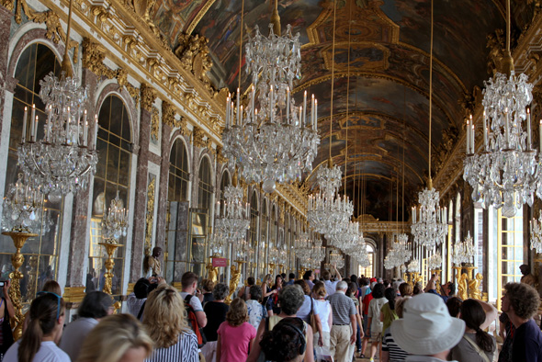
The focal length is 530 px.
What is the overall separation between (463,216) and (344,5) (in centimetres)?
1043

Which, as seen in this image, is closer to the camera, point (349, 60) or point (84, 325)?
point (84, 325)

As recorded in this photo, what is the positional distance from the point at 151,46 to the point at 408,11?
372 inches

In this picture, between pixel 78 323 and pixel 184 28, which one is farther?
pixel 184 28

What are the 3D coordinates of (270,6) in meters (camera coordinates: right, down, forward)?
(-0.01, -5.60, 16.96)

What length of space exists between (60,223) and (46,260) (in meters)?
0.75

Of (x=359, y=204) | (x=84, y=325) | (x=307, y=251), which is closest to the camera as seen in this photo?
(x=84, y=325)

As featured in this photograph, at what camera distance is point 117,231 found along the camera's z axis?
9.56 meters

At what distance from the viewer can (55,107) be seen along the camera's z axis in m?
7.12

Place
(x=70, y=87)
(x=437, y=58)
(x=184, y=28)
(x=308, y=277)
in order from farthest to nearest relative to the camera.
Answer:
(x=437, y=58)
(x=184, y=28)
(x=308, y=277)
(x=70, y=87)

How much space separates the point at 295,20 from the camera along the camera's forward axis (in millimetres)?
18758

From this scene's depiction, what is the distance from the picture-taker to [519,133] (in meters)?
6.30

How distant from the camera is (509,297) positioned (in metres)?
4.10

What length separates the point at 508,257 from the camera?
1637cm

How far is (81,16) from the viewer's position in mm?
10181

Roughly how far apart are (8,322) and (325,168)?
7988mm

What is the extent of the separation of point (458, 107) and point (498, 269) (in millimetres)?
7778

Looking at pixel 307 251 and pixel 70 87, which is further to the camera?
pixel 307 251

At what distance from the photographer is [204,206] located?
1798cm

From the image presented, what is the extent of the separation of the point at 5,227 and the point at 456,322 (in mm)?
6789

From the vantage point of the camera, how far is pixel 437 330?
7.82ft

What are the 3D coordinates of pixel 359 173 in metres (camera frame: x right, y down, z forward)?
(7.45, -0.66, 44.02)

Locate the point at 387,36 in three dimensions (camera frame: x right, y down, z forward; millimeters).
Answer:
(4463, -5554, 20153)
